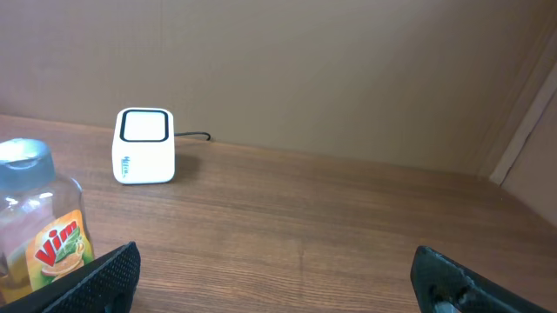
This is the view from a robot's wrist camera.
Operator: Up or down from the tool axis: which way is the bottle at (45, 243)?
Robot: It's down.
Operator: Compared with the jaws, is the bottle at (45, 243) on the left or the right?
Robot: The bottle at (45, 243)? left.
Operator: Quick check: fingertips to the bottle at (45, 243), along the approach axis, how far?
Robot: 3.2 in forward.
